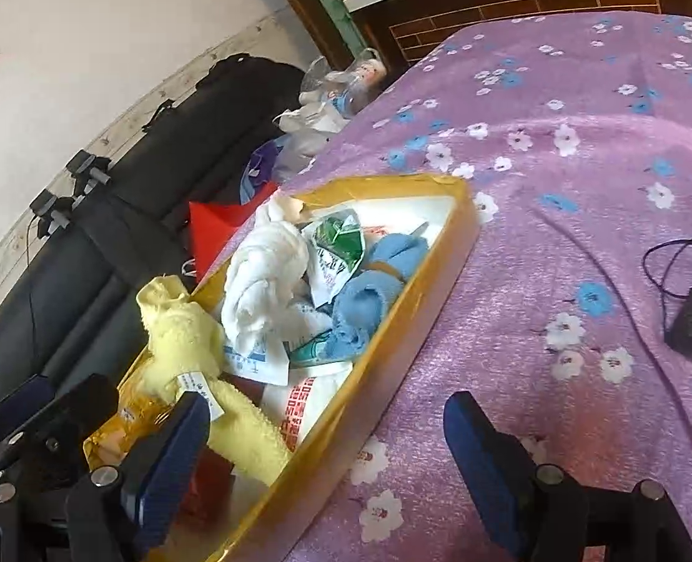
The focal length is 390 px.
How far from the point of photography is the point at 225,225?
836 mm

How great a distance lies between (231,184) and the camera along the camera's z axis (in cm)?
118.2

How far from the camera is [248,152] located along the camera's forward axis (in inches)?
48.00

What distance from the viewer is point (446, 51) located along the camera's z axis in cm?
55.5

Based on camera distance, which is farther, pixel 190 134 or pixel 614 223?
pixel 190 134

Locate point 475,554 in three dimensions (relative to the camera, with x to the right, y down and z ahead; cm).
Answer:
(5.7, 11.5, 12.6)

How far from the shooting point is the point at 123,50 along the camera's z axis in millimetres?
1063

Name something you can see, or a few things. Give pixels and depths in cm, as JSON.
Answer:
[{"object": "rolled blue cloth", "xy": [367, 298], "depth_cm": 18.7}, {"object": "rolled white towel", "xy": [261, 273], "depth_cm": 20.7}, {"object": "shallow yellow-rimmed box", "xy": [430, 286], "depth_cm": 20.4}, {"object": "rolled yellow towel", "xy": [198, 348], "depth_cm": 20.0}]

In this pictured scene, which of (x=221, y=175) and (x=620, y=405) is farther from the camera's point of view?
(x=221, y=175)

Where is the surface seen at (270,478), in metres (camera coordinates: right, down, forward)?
(-0.037, 0.097, 0.168)

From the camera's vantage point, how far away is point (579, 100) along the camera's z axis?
308mm

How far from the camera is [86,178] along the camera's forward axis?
0.984 metres

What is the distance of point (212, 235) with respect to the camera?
2.797 feet

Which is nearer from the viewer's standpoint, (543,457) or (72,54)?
(543,457)

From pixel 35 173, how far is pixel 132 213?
433 millimetres

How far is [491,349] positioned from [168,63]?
60.84 inches

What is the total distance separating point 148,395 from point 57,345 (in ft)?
3.125

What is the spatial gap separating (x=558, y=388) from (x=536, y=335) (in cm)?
3.5
